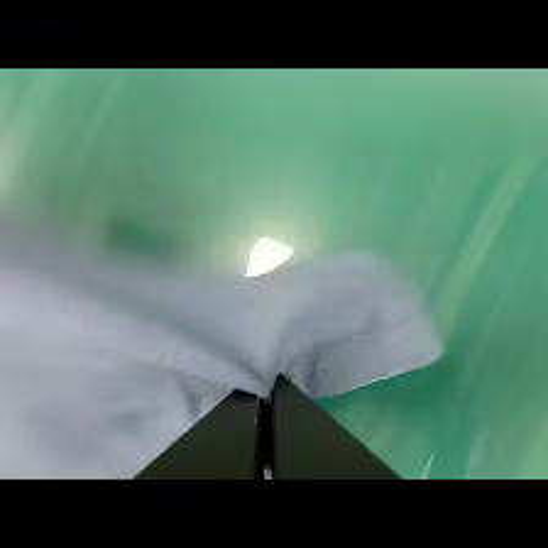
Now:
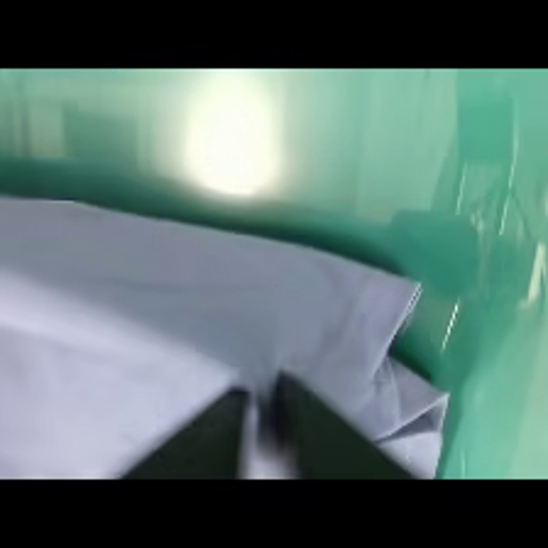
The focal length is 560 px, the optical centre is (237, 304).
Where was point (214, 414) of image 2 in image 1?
on the gripper
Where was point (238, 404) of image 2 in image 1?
on the gripper
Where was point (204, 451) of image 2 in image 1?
on the gripper
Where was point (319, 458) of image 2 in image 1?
on the gripper
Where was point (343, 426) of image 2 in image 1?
on the gripper
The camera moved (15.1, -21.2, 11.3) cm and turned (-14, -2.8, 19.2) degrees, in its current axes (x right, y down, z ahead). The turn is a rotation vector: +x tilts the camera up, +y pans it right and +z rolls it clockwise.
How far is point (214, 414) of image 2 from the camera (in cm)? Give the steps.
In image 1: it moves with the camera, so can't triangulate
Depth ≈ 13.3 cm
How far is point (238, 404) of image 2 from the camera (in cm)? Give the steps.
In image 1: it moves with the camera, so can't triangulate
Depth ≈ 14.0 cm
